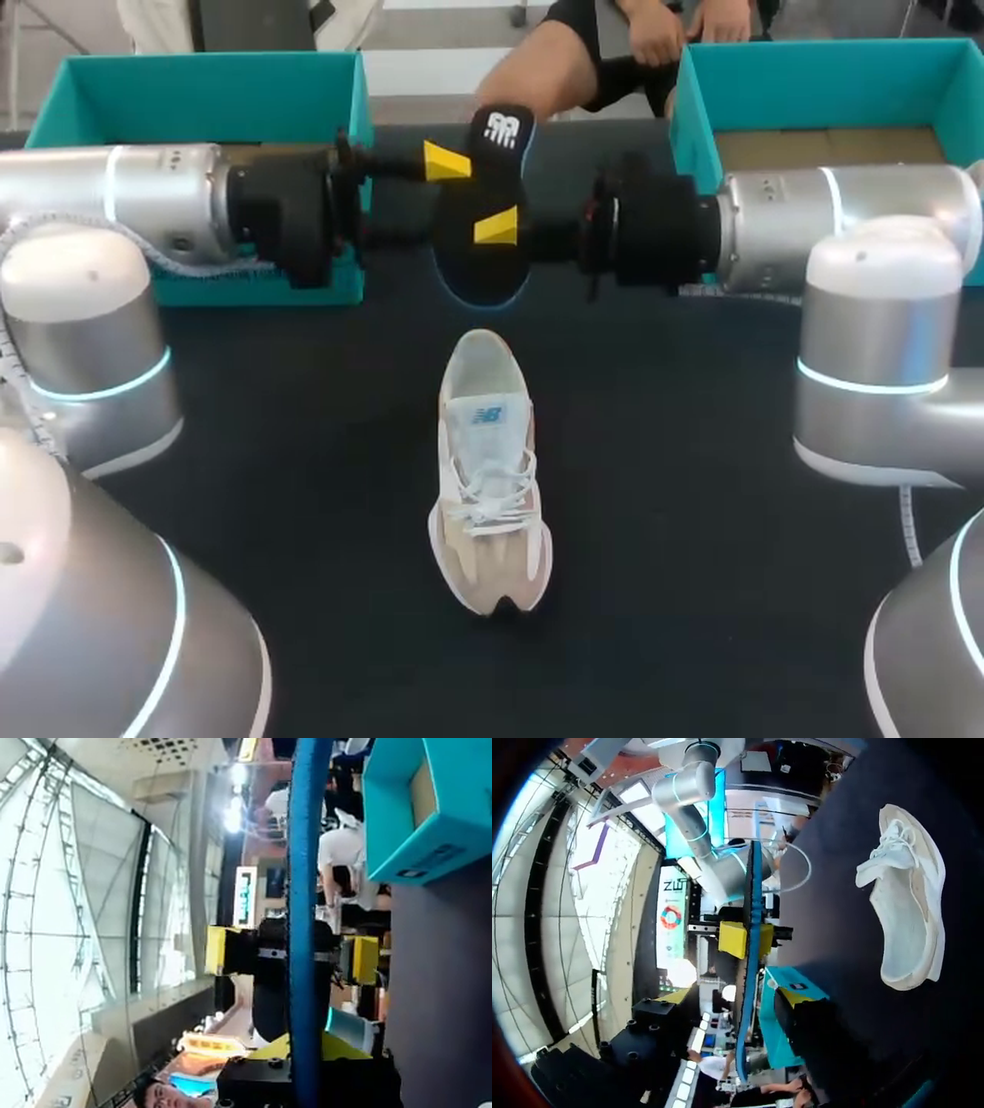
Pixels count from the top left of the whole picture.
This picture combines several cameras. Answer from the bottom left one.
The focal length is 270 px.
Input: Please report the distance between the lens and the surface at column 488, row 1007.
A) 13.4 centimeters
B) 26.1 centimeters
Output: B)
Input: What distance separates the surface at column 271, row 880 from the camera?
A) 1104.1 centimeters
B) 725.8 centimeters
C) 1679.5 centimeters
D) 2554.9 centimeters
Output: B)
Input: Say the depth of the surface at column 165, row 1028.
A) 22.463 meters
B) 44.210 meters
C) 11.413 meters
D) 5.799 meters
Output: D)
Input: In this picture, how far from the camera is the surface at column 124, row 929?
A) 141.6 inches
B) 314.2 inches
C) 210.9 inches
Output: C)
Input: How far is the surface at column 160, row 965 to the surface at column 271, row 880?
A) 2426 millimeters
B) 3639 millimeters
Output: B)
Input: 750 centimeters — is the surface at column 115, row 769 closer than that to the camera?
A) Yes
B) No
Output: A)
